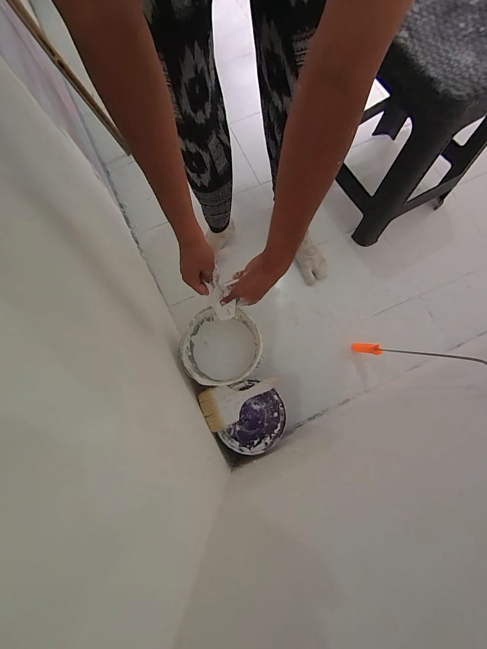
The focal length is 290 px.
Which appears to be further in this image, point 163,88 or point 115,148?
point 115,148

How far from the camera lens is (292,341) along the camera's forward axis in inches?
36.58

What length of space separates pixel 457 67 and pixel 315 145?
51.6 centimetres

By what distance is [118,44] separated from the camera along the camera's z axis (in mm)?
309

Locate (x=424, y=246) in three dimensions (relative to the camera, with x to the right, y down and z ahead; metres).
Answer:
(0.655, -0.283, 1.032)

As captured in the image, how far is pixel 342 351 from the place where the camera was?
92.3cm

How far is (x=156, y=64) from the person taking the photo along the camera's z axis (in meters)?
0.334

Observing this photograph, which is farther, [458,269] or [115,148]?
[115,148]

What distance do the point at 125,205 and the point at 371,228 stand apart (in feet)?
2.916

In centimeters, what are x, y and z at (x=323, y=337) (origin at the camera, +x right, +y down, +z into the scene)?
(26.0, 4.2, 93.3)

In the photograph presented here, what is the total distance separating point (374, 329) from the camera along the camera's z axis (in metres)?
0.934

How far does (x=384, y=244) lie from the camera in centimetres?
102.1

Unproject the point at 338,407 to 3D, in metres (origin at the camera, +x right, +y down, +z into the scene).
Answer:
(0.287, 0.250, 0.863)

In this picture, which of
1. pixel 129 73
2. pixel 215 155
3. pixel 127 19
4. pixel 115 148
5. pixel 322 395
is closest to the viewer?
pixel 127 19

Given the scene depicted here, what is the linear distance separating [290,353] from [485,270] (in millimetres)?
735

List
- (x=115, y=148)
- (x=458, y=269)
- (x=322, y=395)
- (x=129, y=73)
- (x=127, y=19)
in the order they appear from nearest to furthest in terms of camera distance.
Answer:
(x=127, y=19)
(x=129, y=73)
(x=322, y=395)
(x=458, y=269)
(x=115, y=148)

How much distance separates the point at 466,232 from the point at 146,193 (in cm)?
120.5

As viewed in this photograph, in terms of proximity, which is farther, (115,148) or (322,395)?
(115,148)

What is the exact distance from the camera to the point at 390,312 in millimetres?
959

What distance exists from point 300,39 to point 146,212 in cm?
73.0

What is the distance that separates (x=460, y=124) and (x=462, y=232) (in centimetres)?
58.4

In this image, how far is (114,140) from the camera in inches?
42.75

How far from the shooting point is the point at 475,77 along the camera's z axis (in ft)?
1.843
